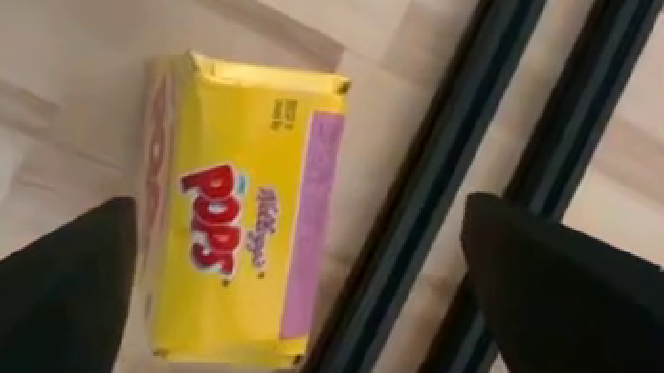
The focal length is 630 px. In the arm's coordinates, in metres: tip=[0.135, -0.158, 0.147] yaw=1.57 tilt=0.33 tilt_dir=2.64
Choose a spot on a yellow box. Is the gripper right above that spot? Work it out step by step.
Yellow box: at (245, 123)
Going straight down, the gripper lands at: (276, 198)
Offset right in the image ~ -0.007 m
Offset up in the image ~ 0.017 m
Image right, in the arm's axes = (cos(yaw), sin(yaw)) = (cos(1.57), sin(1.57)) = (0.001, 1.000)
Image up, in the arm's axes = (-sin(yaw), cos(yaw)) = (-1.000, 0.001)
Move = offset right * image right + offset up * image up = -0.007 * (0.001, 1.000) + 0.017 * (-1.000, 0.001) = (-0.017, -0.007) m
New position = tip + move = (0.135, -0.158) + (-0.017, -0.007) = (0.118, -0.165) m
Distance to move = sqrt((-0.017)**2 + (-0.007)**2) = 0.018 m
Lined up (within 0.02 m)? 0.018 < 0.02, so yes
